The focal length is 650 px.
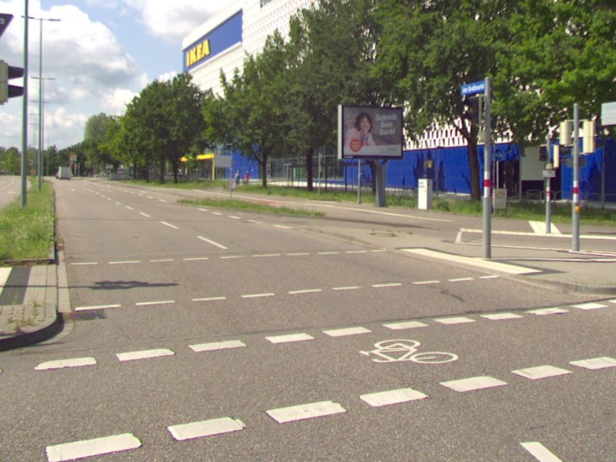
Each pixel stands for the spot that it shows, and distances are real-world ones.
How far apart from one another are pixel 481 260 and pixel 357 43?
33.0 meters

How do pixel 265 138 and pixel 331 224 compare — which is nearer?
pixel 331 224

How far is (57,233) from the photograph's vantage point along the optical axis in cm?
2209

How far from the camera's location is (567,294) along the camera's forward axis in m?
10.1

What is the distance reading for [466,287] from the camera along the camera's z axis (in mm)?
11070

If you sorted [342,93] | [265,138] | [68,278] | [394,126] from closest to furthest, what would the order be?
1. [68,278]
2. [394,126]
3. [342,93]
4. [265,138]

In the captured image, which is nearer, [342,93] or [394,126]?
[394,126]

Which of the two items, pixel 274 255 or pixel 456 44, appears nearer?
pixel 274 255

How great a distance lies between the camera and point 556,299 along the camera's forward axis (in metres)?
9.87

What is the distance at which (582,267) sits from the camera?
1473 centimetres

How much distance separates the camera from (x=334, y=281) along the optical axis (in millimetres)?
11724

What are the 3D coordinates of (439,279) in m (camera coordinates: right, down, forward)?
(2.44, 0.85, 12.16)

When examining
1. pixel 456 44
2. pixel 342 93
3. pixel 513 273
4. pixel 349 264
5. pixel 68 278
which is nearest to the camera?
pixel 68 278

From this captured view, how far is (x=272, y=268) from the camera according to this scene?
43.7ft

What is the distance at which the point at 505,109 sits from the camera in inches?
1171

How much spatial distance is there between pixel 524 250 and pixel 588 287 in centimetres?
927

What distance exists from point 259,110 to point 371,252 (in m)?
41.5

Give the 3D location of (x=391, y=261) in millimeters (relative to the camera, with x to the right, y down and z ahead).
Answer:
(1883, 652, 14734)

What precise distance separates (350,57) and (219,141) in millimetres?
26584

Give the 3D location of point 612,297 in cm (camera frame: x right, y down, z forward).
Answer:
(437, 91, 949)

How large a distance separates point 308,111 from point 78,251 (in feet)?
106

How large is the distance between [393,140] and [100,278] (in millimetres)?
25191

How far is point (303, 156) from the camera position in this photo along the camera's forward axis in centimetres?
5650
